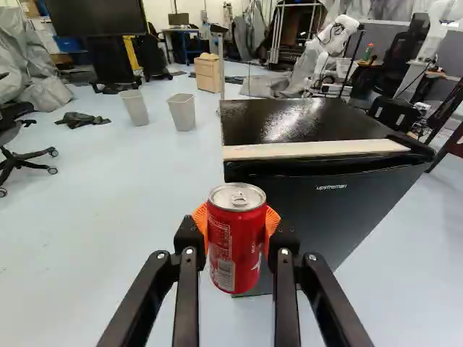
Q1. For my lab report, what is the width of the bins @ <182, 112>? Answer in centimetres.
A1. 27.5 centimetres.

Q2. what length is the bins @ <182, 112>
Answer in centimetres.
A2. 43.7 centimetres.

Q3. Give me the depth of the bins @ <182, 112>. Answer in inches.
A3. 79.4 inches.

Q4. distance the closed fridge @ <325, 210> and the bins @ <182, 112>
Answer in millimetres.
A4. 2000 millimetres.

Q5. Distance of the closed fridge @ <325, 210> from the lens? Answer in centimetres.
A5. 44.5 centimetres.

